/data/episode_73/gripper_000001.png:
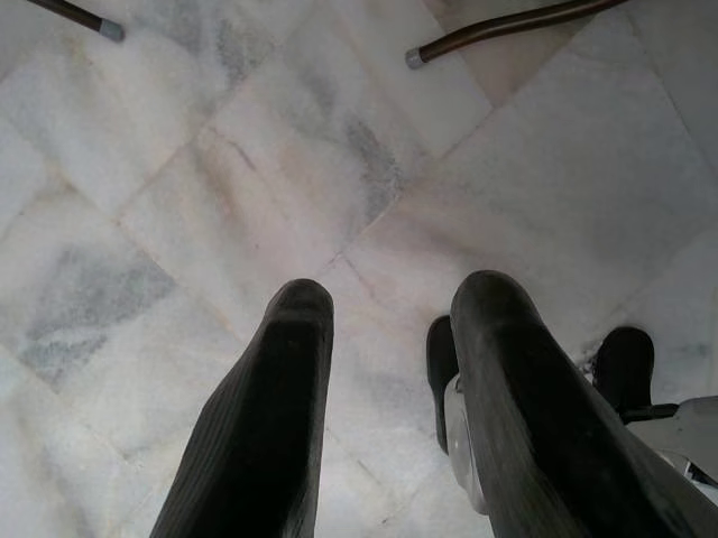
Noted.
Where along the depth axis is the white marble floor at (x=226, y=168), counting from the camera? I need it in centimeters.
65.9cm or so.
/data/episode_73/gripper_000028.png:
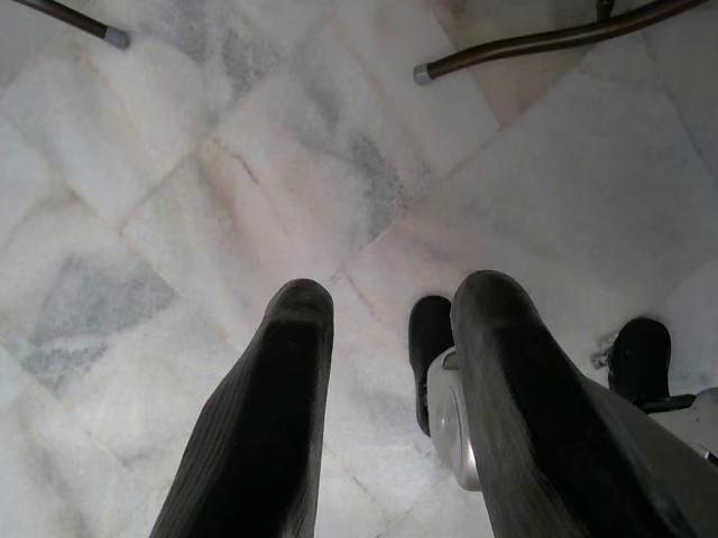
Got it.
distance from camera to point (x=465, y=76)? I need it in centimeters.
Estimated at 63.2cm.
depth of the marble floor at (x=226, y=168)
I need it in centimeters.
About 65.5cm.
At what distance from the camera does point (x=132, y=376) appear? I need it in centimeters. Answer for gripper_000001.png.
Somewhere near 66.3cm.
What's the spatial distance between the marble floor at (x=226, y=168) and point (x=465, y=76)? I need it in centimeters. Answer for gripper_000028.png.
36.1cm
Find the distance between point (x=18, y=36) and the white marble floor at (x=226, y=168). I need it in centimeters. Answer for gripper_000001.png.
Estimated: 37.4cm.
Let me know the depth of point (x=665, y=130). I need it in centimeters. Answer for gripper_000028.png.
It's about 61.5cm away.
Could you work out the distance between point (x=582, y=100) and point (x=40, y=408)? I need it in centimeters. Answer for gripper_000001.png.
Roughly 90.0cm in a straight line.
